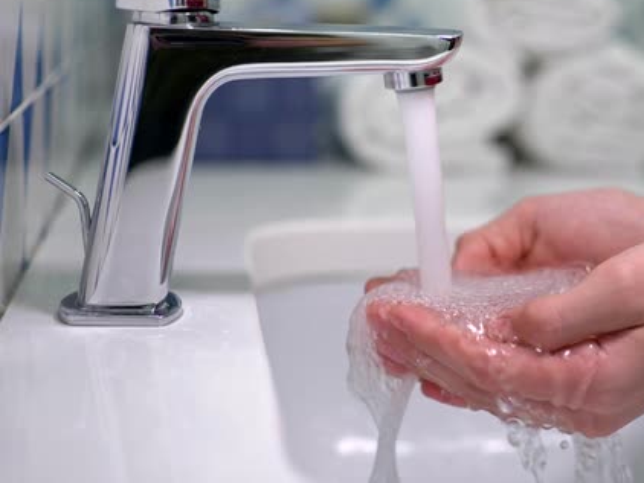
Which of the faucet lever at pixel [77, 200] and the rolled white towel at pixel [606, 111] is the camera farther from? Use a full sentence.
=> Of the faucet lever at pixel [77, 200] and the rolled white towel at pixel [606, 111], the one sitting further away is the rolled white towel.
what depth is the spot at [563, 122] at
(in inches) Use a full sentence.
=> Measured from the camera, the spot at [563, 122] is 41.9 inches away.
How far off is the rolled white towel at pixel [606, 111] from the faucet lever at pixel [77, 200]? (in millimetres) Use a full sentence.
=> A string stretched from the faucet lever at pixel [77, 200] to the rolled white towel at pixel [606, 111] would measure 481 millimetres.
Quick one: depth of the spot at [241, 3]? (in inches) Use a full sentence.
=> The depth of the spot at [241, 3] is 44.5 inches.
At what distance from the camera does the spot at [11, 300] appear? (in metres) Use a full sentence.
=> The camera sees the spot at [11, 300] at a depth of 0.688 metres.
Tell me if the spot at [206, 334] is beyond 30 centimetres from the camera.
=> yes
